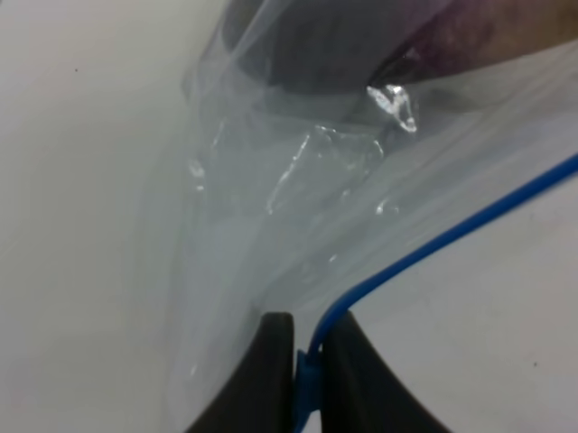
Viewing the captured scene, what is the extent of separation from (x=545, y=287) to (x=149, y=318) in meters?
0.146

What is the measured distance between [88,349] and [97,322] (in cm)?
1.1

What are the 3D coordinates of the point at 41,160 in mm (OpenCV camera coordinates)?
(-99, -21, 223)

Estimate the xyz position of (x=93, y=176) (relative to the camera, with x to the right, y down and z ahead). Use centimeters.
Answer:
(-7.7, -1.5, 21.9)

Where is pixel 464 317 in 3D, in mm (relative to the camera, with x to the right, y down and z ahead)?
(65, 38, 202)

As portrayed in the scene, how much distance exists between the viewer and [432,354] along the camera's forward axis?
0.670 ft

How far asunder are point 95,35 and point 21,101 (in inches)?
1.65

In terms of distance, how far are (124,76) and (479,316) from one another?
0.164 meters

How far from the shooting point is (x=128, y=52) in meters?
0.221

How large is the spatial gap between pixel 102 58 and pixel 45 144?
4.2cm

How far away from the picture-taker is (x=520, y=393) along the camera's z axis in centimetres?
19.4

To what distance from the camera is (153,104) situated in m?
0.218

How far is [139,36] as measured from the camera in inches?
8.72

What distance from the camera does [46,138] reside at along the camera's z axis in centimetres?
22.3

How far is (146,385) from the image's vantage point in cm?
21.3

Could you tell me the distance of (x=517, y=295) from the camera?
0.647ft

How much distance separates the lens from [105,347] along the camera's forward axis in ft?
0.708

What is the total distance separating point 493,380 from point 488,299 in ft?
0.093
